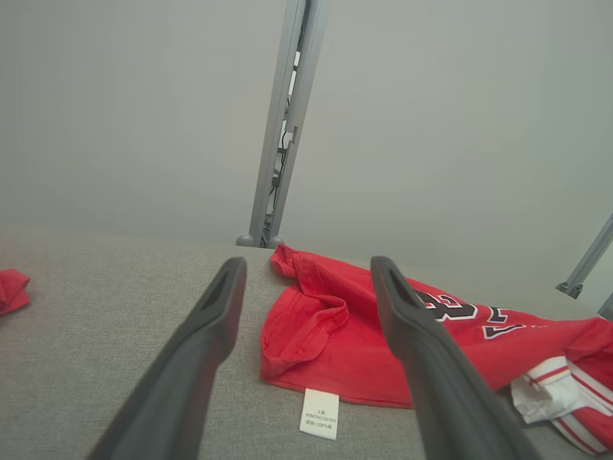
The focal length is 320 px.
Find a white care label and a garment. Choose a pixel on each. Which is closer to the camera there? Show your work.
White care label: at (320, 406), depth ≈ 22.3 cm
Garment: at (326, 352), depth ≈ 26.3 cm
Compare the depths: 22.3 < 26.3
Answer: white care label
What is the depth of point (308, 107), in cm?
64.7
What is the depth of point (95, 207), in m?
0.64
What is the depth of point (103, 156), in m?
0.60
